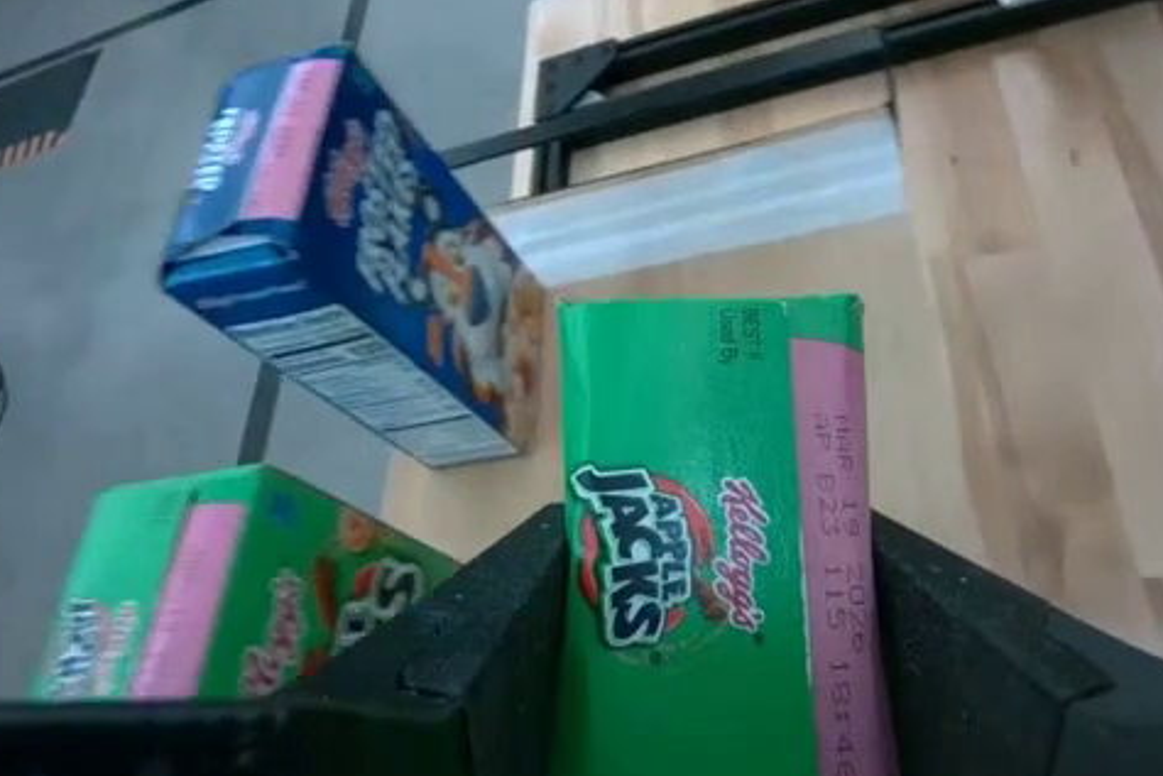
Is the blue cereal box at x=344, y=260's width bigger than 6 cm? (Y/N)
Y

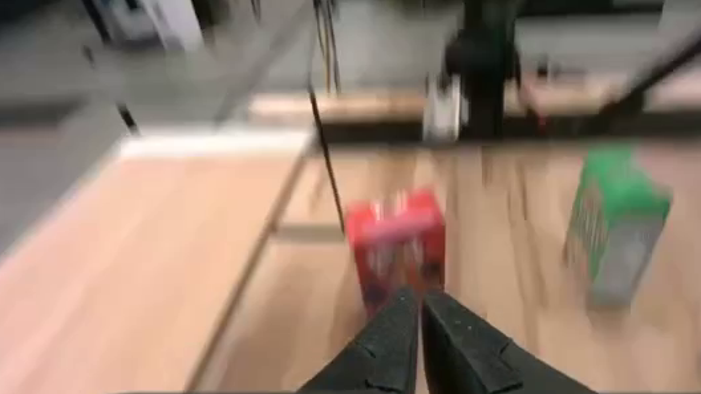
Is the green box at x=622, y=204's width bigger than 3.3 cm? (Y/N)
Y

